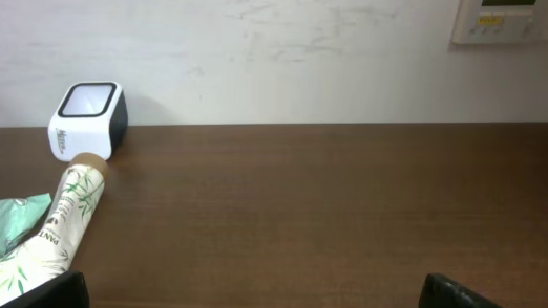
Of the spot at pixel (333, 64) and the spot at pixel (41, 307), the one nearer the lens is the spot at pixel (41, 307).
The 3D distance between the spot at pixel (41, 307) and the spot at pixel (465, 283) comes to 34.3cm.
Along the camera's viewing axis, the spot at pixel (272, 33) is 56.4cm out.
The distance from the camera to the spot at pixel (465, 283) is 31.5cm.
